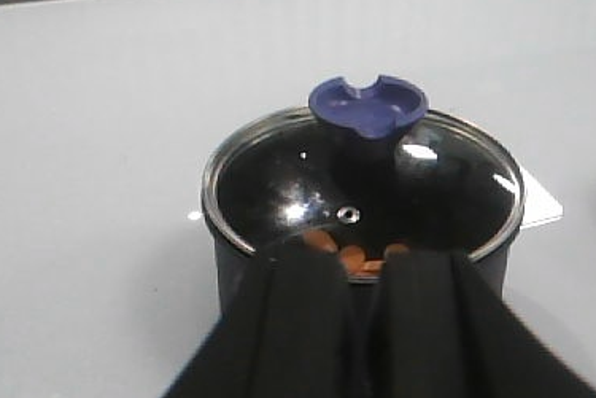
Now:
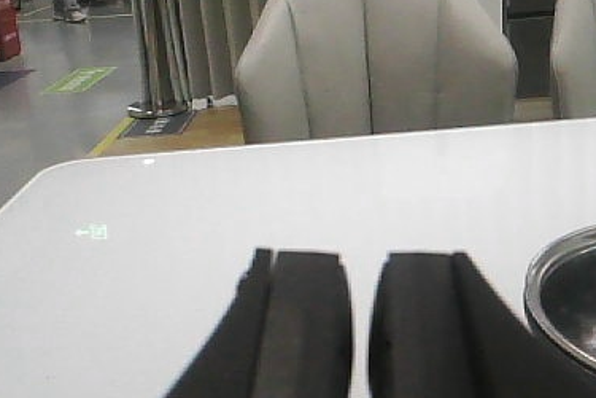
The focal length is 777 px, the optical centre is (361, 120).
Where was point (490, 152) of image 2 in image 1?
[186, 17]
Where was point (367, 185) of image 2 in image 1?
[55, 61]
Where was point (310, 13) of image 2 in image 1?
out of view
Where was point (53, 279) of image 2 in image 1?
out of view
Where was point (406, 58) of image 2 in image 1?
out of view
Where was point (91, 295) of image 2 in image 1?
out of view
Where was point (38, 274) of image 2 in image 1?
out of view
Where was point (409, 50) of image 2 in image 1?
out of view
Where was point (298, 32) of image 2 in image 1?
out of view
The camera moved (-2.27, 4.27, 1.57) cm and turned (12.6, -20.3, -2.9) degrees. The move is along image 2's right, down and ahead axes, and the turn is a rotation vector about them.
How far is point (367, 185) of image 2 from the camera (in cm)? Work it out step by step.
Same point in image 1: (55, 61)
Lens distortion: small
Corrected for the turn = (55, 61) rotated by (-12.6, 20.3, 2.9) degrees = (344, 225)
Disparity in y = 225 - 185 = 40 px
Pixels from centre = 225 - 120 = 105 px
Depth = (focal length * move down - pixels from centre * move ahead) / disparity = (777 * 4.27 - 105 * 1.57) / 40 = (3317.79 - 164.85) / 40 = 3152.94 / 40 = 78.8 cm
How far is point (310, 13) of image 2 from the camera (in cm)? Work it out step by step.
Same point in image 1: out of view, so can't triangulate
Depth ≈ 137.7 cm
